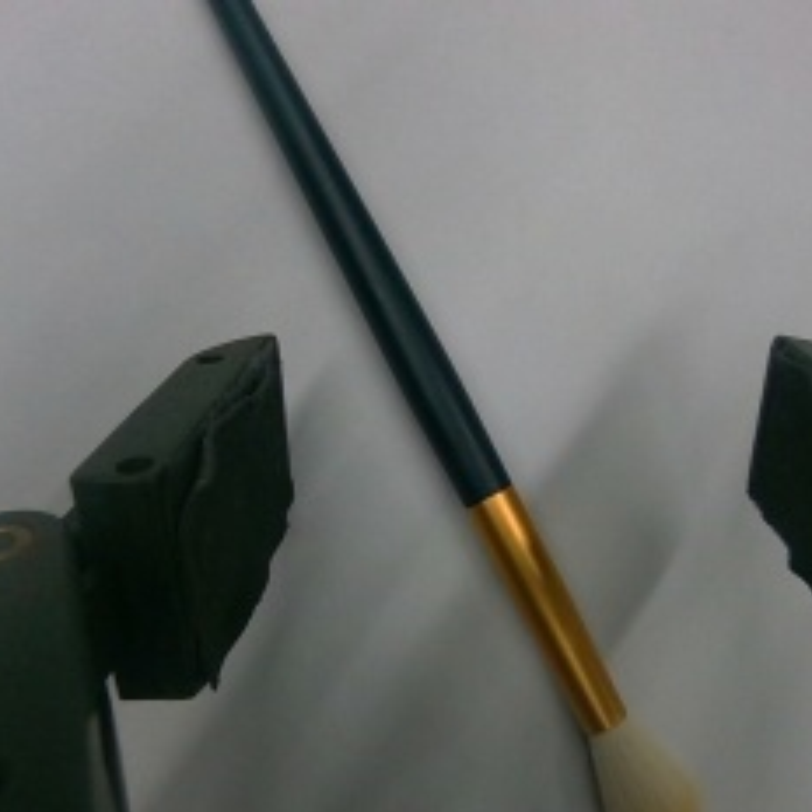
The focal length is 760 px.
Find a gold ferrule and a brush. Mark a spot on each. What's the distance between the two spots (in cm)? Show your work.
Gold ferrule: at (502, 516), depth ≈ 10.8 cm
Brush: at (649, 796), depth ≈ 10.8 cm
Difference in the image plane ≈ 4.5 cm
Depth difference = 10.8 − 10.8 = 0.0 cm
Straight-line distance = √(difference in the image plane² + depth difference²) = √(4.5² + 0.0²) = 4.5 cm
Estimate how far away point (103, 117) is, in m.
0.11
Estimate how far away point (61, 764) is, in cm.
4.6
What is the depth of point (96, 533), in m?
0.07
